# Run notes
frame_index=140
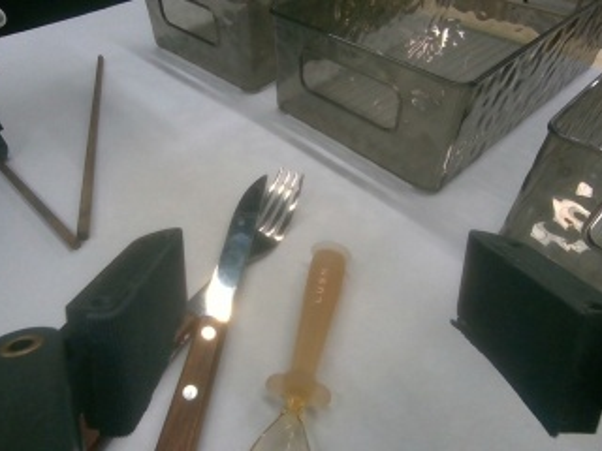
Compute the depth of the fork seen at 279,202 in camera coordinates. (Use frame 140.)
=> 25.5 centimeters or so.
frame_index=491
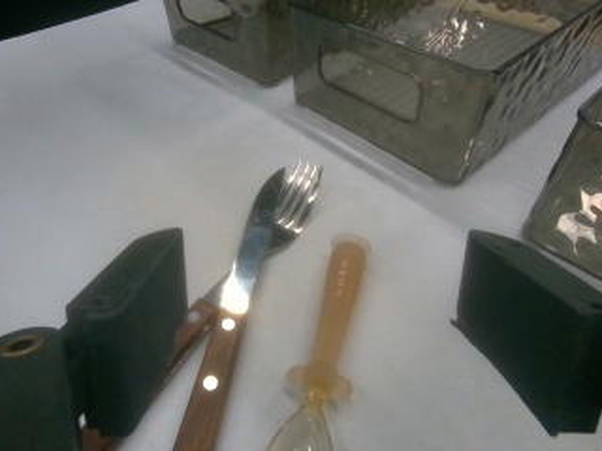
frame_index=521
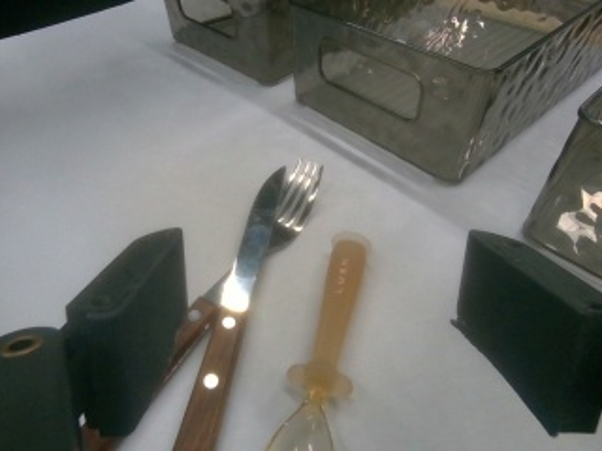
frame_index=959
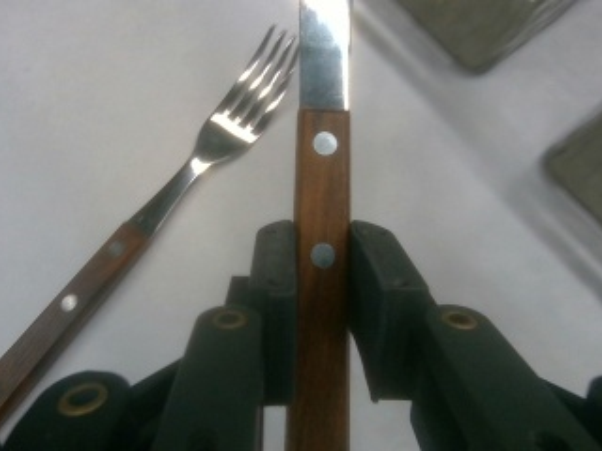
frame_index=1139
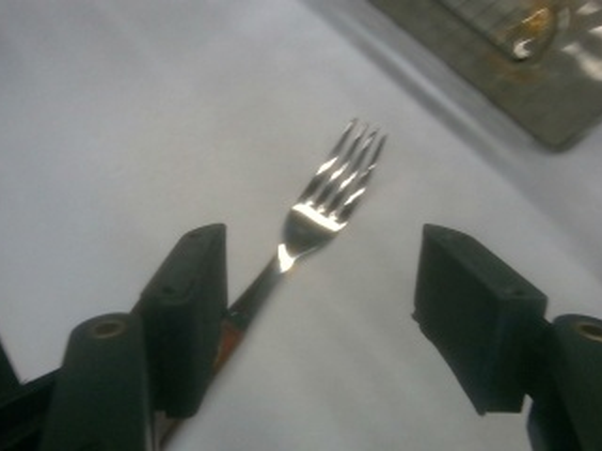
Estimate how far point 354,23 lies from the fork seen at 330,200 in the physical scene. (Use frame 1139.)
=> Roughly 10.4 centimeters.
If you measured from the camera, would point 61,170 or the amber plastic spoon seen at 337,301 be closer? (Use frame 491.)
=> Pretty sure it's the amber plastic spoon seen at 337,301.
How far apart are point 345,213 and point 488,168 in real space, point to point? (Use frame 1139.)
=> About 7.0 centimeters, straight-line.
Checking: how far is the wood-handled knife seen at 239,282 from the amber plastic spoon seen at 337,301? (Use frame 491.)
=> About 5.1 centimeters apart.
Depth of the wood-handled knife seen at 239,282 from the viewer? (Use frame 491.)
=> 20.6 centimeters, roughly.
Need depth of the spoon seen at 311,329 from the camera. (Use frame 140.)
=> 18.7 centimeters, roughly.
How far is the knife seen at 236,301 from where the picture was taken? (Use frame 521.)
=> I'd say 19.7 centimeters.
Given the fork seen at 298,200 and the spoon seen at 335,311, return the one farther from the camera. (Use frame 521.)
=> The farther one is the fork.
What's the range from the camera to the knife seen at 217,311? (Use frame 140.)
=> Depth: 19.8 centimeters.
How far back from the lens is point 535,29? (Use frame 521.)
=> The depth is 40.3 centimeters.
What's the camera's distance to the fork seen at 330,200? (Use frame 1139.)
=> Approximately 19.1 centimeters.
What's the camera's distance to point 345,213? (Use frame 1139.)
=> About 18.9 centimeters.
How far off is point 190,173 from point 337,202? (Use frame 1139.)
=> About 7.4 centimeters.
